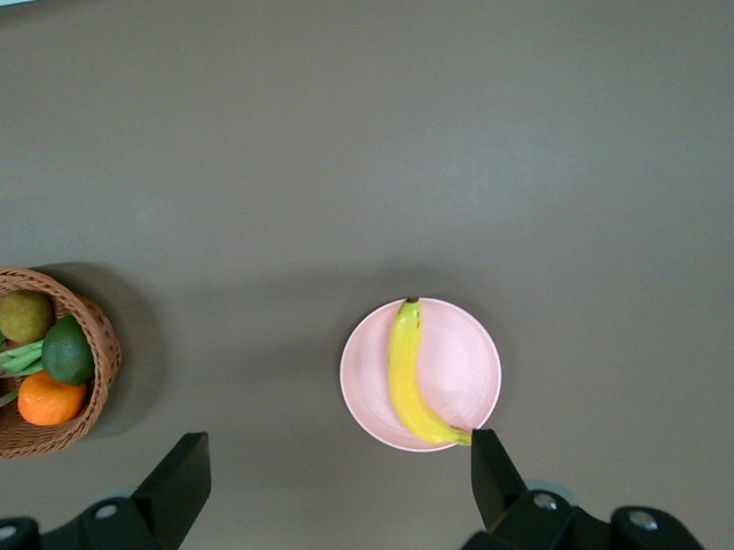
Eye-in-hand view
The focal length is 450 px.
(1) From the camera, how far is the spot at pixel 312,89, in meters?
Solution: 0.542 meters.
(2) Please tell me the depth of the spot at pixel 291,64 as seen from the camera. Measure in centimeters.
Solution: 54.1 centimeters.
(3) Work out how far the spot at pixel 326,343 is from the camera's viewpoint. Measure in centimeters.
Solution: 58.0 centimeters.
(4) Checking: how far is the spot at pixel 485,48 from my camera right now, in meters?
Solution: 0.517 meters.
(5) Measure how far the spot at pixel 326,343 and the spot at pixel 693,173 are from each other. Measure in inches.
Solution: 19.1 inches.
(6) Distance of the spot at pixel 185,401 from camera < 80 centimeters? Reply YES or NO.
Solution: YES.
